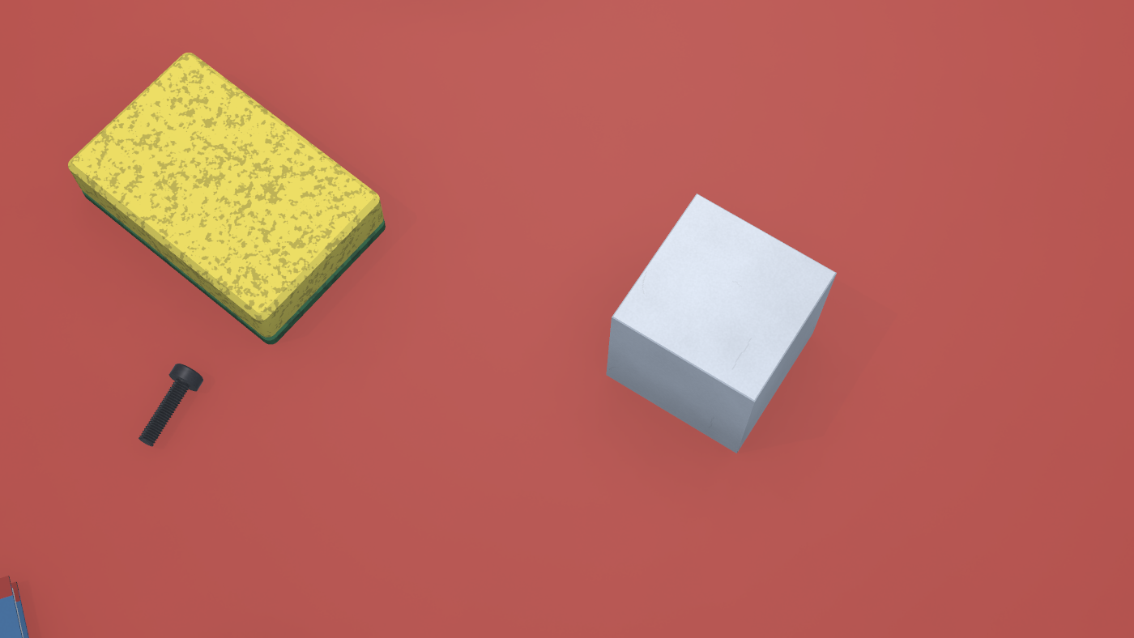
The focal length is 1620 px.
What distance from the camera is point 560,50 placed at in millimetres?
634

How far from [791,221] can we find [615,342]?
0.099 metres

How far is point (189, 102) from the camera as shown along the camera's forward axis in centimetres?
59.4

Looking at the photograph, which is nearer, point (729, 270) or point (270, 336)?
point (729, 270)

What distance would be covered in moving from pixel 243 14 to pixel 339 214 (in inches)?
4.46

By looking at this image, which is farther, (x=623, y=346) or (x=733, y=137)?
(x=733, y=137)

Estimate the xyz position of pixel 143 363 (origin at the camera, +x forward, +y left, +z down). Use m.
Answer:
(0.581, 0.152, 0.016)

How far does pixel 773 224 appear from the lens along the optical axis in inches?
23.83

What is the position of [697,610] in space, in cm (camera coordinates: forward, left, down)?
(54.9, -4.4, 9.9)

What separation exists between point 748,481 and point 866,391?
5.5 cm

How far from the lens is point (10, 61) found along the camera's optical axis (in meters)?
0.629

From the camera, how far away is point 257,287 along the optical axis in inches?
22.26

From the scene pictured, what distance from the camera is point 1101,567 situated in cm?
55.6

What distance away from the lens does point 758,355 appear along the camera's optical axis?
1.727 ft

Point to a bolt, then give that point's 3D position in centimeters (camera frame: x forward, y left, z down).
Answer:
[171, 401], at (56.7, 13.9, 2.9)

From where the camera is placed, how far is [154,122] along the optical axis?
59.0 centimetres

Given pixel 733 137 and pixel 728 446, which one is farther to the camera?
pixel 733 137

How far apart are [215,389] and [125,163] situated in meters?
0.088
